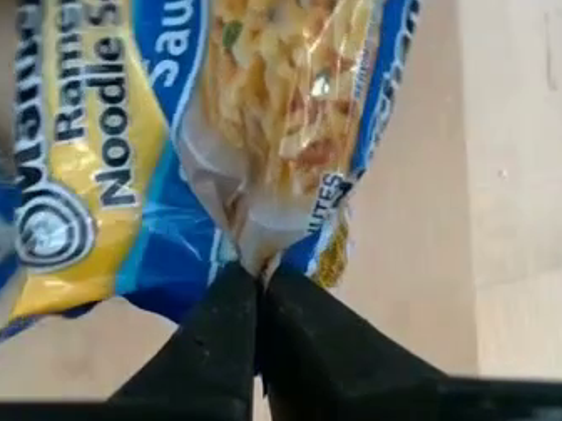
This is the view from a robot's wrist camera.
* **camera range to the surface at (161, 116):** 11.2 centimeters
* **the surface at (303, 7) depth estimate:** 10.6 centimeters
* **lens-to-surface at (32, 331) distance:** 17.2 centimeters
